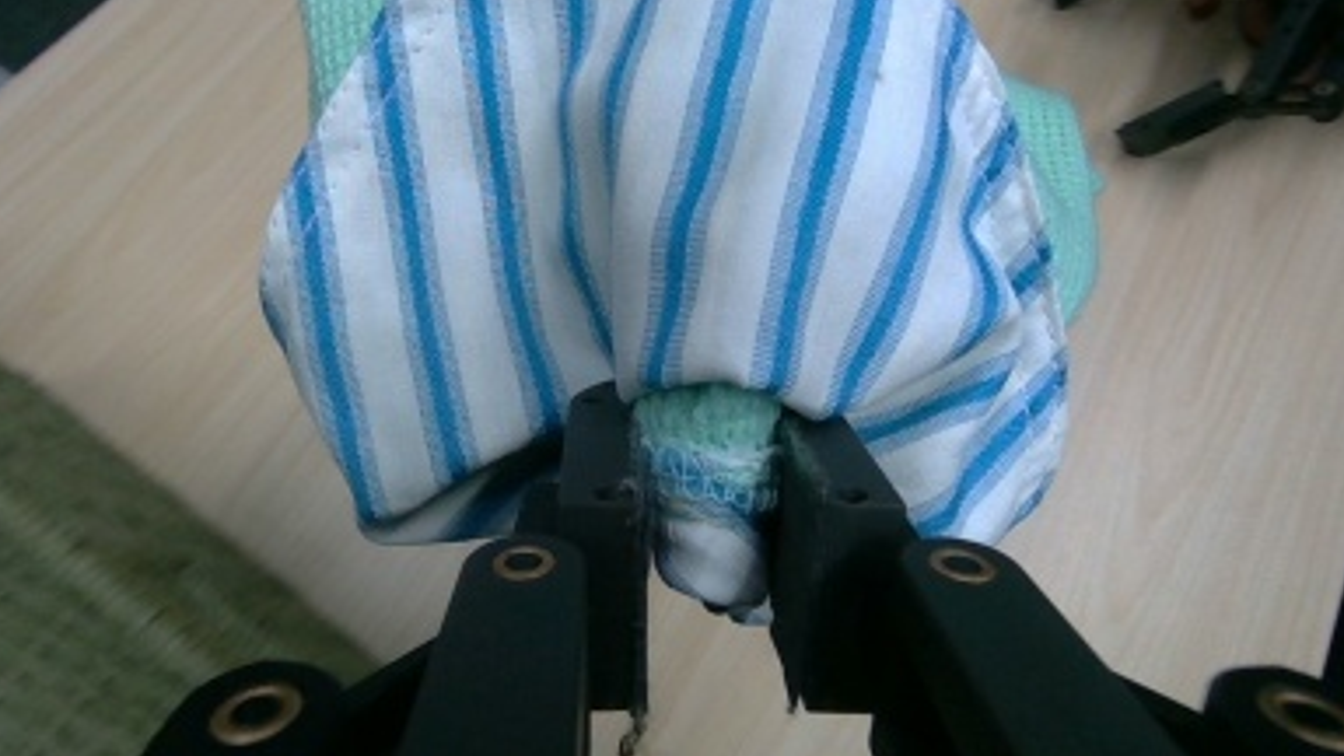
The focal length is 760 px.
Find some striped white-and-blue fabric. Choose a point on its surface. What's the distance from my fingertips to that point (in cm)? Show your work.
Where the fingertips would meet: at (694, 446), depth ≈ 11.4 cm
Striped white-and-blue fabric: at (659, 180), depth ≈ 8.5 cm
Forward = object depth - fingertip depth = 8.5 - 11.4 = -2.9 cm
Right of the fingertips ≈ -0.6 cm
Down from the fingertips ≈ -3.2 cm
Distance = √(forward² + right² + down²) = √((-2.9)² + (-0.6)² + (-3.2)²) = 4.4 cm
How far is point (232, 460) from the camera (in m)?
0.29
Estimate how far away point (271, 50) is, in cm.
37.2
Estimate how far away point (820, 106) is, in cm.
8.3
